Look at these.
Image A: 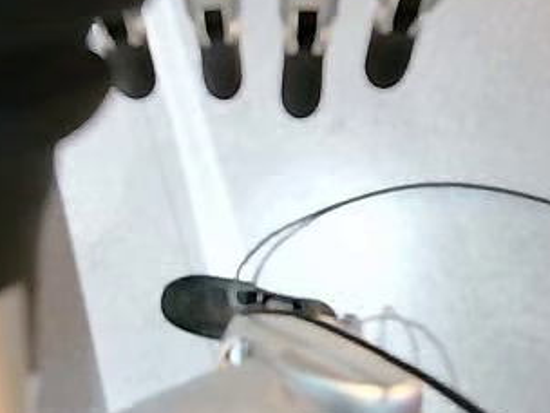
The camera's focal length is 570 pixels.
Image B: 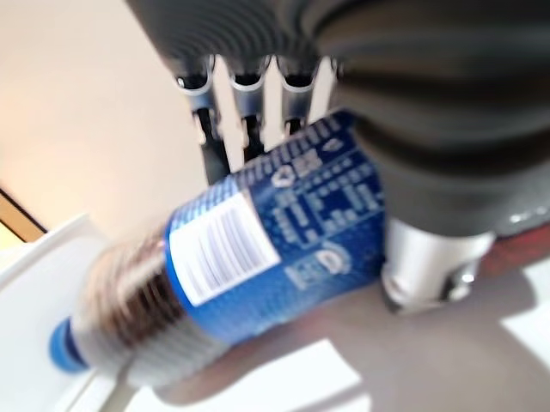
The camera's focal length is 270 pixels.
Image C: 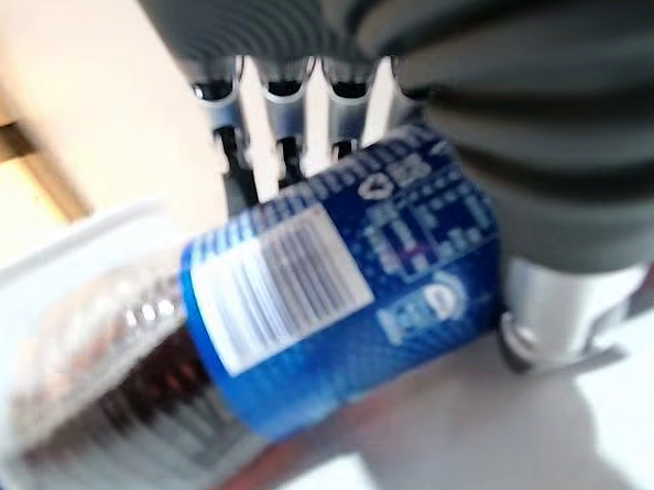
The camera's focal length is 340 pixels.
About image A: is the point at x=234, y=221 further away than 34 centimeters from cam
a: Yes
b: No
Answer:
a
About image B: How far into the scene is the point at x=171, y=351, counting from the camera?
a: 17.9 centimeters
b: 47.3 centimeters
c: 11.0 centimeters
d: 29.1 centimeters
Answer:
c
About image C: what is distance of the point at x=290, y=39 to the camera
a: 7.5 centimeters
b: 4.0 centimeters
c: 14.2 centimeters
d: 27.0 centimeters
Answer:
a
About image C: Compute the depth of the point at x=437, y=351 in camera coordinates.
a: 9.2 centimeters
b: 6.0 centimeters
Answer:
a
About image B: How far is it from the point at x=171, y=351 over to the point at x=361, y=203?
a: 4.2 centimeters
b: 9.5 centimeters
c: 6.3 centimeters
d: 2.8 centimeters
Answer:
b
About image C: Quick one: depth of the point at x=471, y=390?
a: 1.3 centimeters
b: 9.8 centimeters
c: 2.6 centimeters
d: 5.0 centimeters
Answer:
b
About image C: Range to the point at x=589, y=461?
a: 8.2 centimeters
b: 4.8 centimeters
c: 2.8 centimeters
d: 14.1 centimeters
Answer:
a
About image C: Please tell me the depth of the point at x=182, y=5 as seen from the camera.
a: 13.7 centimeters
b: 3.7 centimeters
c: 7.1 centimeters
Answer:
c
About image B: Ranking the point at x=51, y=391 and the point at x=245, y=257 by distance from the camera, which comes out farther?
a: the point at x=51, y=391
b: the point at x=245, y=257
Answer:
a
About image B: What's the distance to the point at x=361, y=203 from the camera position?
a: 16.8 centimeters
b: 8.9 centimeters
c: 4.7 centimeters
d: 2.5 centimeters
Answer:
b
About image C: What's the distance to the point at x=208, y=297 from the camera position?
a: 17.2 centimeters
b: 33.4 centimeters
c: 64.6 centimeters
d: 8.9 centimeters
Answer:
d
